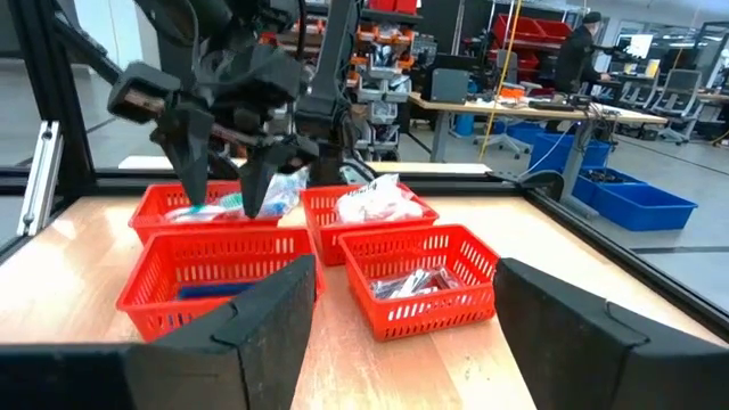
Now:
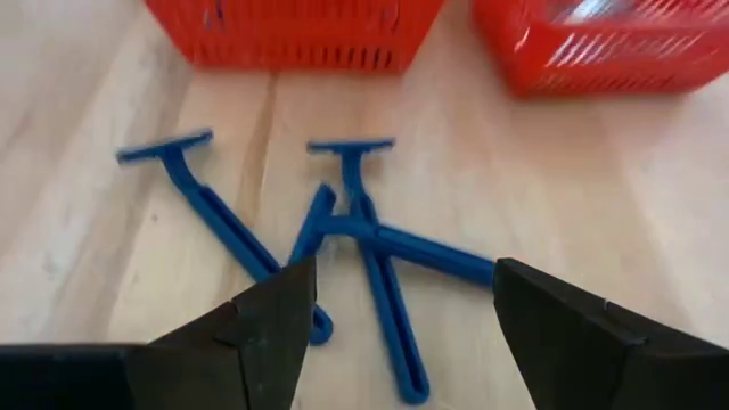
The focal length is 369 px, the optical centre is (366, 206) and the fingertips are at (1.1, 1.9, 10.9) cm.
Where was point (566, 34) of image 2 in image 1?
[395, 305]
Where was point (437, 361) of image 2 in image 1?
out of view
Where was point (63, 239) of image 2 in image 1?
out of view
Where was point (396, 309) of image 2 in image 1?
out of view
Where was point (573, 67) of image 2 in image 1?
[408, 319]
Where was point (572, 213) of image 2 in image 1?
out of view
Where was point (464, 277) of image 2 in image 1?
out of view
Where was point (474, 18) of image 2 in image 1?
[350, 293]
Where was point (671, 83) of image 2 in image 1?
[480, 316]
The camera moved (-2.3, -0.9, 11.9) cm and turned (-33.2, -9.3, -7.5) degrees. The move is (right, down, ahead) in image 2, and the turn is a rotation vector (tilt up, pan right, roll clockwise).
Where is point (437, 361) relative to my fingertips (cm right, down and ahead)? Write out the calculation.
In image 1: out of view, so can't triangulate
Depth by eye: about 14.1 cm
Right of the camera = (x - centre x) * depth / focal length = (437 - 366) * 14.1 / 369 = 2.7 cm
Down from the camera = (y - centre y) * depth / focal length = (361 - 206) * 14.1 / 369 = 5.9 cm
From the fingertips = (right, down, depth) - fingertips = (2.7, 5.9, 14.1) - (1.1, 1.9, 10.9) = (1.6, 4.0, 3.2) cm
Between the fingers? no
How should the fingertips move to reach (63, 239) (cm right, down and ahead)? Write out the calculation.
In image 1: out of view, so can't triangulate
Depth by eye: about 15.1 cm
Right of the camera: about -12.6 cm
Down from the camera: about 1.4 cm
From the fingertips = (right, down, depth) - fingertips = (-12.6, 1.4, 15.1) - (1.1, 1.9, 10.9) = (-13.7, -0.5, 4.2) cm
Between the fingers? no
